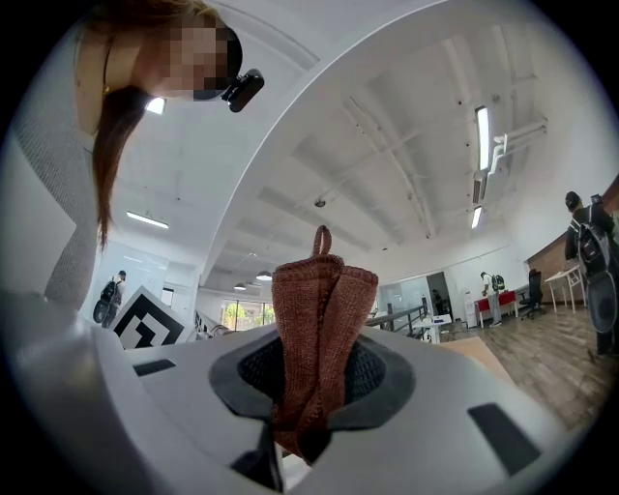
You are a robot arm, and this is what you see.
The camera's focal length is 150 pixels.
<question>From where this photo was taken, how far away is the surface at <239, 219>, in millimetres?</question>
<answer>1733 millimetres.</answer>
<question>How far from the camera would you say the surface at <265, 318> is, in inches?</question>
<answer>310.7 inches.</answer>
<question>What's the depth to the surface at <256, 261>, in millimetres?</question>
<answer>6734 millimetres.</answer>
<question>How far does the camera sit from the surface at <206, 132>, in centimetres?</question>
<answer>186.1 centimetres.</answer>
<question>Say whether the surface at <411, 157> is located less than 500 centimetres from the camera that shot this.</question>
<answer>Yes.</answer>
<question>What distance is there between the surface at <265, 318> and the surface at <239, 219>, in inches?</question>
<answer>306.0 inches.</answer>
